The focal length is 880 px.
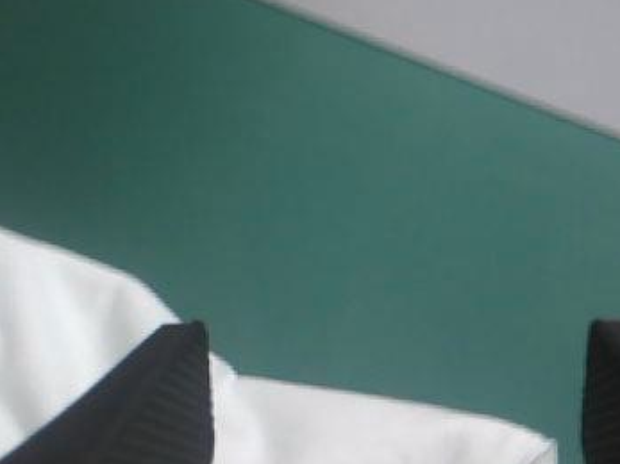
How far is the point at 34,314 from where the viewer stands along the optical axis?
333 mm

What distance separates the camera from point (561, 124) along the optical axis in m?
0.43

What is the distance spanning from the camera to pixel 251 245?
36.9 centimetres

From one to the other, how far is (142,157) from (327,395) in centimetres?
12.7

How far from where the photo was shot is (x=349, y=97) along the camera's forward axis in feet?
1.35

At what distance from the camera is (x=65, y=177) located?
1.209 ft

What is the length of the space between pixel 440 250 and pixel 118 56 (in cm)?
16.8

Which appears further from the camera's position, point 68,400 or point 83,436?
point 68,400

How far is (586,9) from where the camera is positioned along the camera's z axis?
1.525 feet

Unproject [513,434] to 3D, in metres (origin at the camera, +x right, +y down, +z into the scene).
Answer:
(0.079, 0.078, 0.344)

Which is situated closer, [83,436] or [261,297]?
[83,436]

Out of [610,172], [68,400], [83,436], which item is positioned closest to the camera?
[83,436]

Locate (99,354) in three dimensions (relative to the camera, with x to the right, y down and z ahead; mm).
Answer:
(-75, 43, 330)

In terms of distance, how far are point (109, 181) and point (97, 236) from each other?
0.084 ft

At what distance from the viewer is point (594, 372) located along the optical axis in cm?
11.4

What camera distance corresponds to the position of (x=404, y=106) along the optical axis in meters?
0.42

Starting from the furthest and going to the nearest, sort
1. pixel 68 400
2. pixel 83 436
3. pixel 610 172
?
pixel 610 172
pixel 68 400
pixel 83 436

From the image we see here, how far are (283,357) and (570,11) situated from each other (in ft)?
0.83

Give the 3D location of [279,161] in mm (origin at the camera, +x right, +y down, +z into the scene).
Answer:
(-13, -31, 390)

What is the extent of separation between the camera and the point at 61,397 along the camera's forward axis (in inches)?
12.68

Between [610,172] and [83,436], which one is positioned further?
[610,172]

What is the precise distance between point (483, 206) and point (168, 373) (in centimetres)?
30.8

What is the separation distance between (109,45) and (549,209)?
8.44 inches
